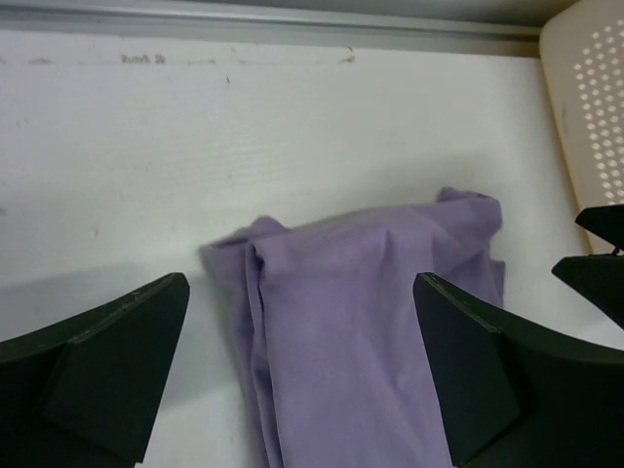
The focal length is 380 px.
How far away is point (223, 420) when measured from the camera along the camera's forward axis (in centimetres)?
23.4

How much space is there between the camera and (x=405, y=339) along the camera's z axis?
0.253 metres

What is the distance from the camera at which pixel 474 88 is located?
36.4 centimetres

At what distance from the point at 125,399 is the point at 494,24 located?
1.607 feet

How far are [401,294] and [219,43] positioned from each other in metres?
0.208

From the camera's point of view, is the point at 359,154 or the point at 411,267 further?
the point at 359,154

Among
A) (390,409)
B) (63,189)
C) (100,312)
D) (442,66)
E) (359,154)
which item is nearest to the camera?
(100,312)

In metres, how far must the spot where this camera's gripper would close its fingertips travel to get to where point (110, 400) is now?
0.075

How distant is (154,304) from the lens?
0.121 meters

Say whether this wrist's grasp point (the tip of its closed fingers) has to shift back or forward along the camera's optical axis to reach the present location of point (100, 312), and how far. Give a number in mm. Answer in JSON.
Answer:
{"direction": "back", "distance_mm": 47}

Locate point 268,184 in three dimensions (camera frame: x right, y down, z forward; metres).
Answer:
(-0.032, -0.037, 0.262)

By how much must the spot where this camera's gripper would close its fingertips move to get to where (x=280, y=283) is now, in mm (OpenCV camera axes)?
(-14, 9, 71)

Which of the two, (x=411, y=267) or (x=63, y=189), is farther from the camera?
(x=411, y=267)

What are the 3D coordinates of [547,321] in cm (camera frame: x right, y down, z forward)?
(23.3, 8.2, 37.8)

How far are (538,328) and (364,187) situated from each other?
0.216 m

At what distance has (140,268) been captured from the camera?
222 millimetres

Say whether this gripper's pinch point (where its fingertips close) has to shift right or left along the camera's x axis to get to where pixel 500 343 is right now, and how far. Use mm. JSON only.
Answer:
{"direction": "right", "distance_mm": 46}

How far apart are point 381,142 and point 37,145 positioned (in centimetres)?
23.1

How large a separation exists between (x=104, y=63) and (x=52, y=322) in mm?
151

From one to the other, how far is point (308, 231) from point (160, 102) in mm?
122

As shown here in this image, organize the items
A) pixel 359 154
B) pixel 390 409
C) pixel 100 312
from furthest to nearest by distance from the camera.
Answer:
pixel 359 154, pixel 390 409, pixel 100 312

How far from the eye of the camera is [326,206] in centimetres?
28.0

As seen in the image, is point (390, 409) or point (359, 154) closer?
point (390, 409)

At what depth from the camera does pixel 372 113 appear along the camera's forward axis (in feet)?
1.007

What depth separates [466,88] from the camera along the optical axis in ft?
1.177

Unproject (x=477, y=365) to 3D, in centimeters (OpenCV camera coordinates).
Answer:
(4.0, 3.1, 9.3)

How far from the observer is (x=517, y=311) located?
36.1 centimetres
